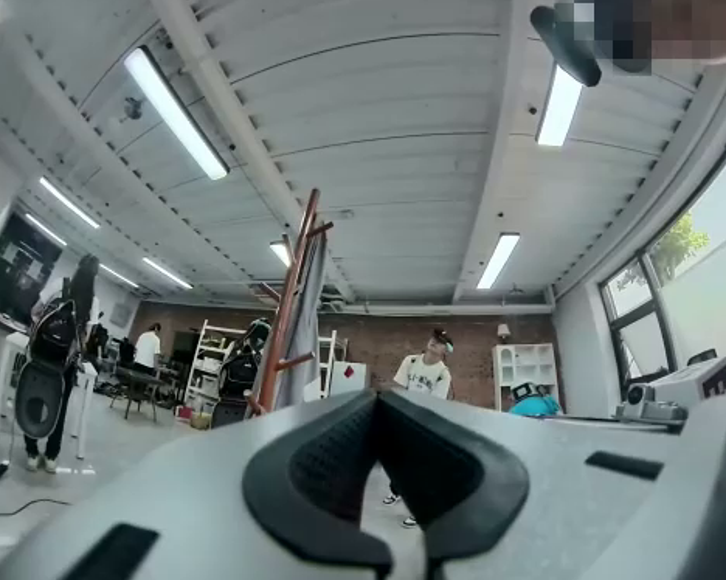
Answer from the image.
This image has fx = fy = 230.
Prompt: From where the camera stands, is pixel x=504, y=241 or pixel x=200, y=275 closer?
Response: Pixel x=504, y=241

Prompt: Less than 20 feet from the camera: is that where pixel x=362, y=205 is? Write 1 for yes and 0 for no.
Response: 1

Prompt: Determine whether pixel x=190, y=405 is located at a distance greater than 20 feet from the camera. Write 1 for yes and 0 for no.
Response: 0

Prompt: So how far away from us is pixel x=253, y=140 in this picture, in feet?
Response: 5.4 feet

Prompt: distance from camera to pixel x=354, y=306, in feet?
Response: 14.0 feet

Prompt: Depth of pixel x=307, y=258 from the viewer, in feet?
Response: 2.4 feet

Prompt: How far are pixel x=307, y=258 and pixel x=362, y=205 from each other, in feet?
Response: 6.0 feet

